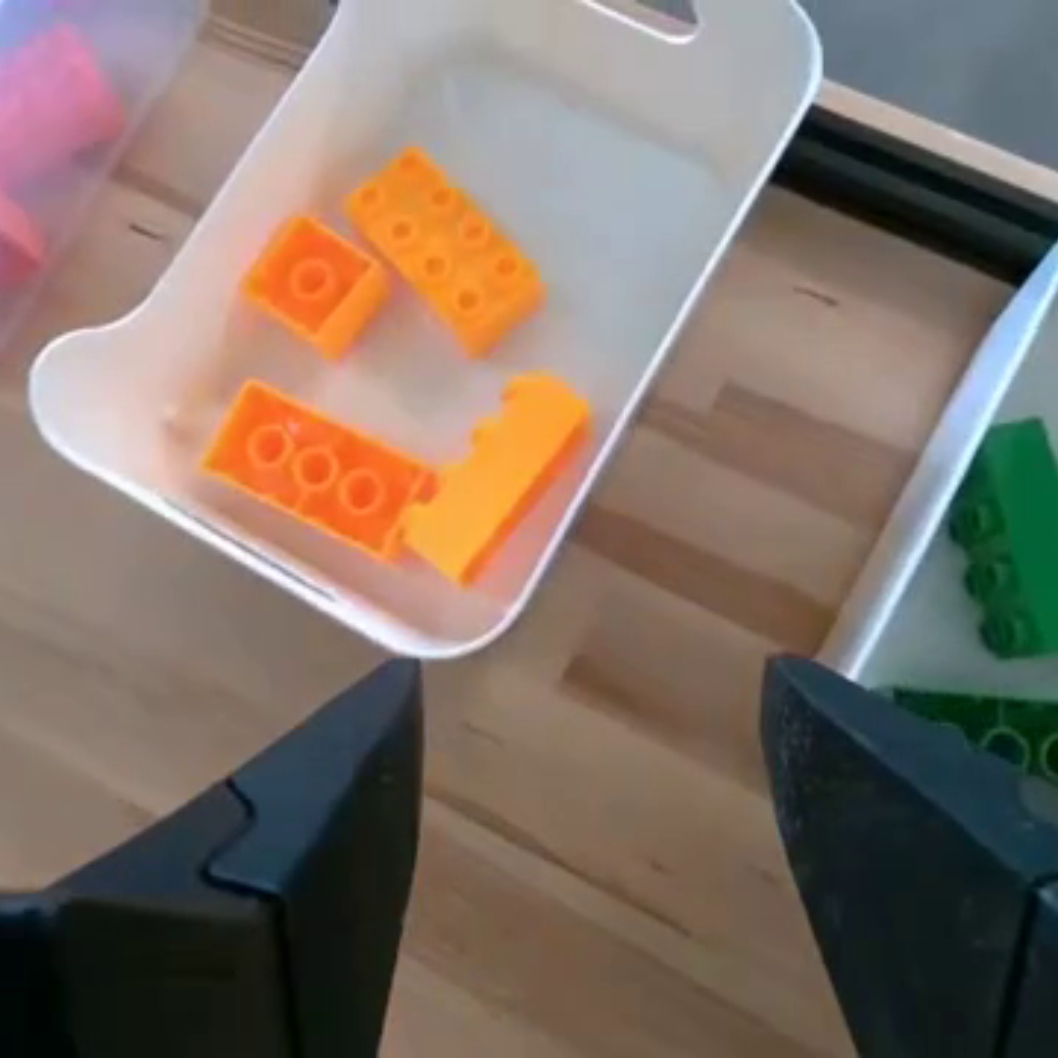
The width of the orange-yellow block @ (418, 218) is 31 mm.
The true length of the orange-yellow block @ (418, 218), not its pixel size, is 66 mm.
